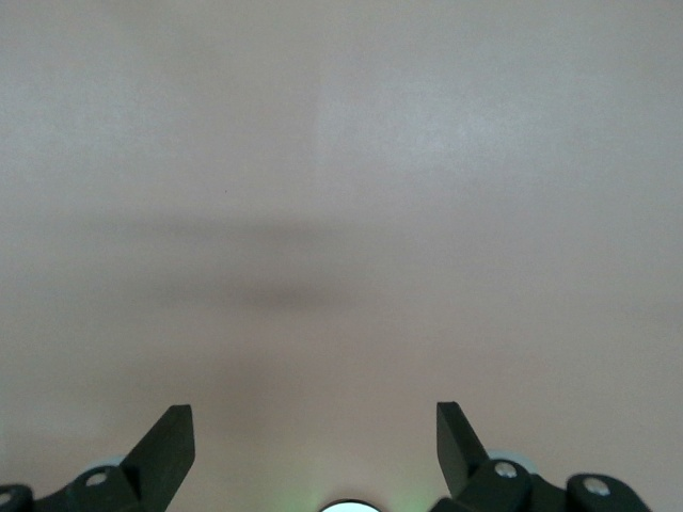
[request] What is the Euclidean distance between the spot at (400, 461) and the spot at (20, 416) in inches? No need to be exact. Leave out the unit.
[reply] 25
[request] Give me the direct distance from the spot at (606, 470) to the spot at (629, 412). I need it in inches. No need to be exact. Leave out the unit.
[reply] 4
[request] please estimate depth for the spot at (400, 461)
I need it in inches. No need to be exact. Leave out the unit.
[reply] 26
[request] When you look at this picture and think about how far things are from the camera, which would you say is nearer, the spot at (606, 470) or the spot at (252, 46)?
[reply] spot at (252, 46)
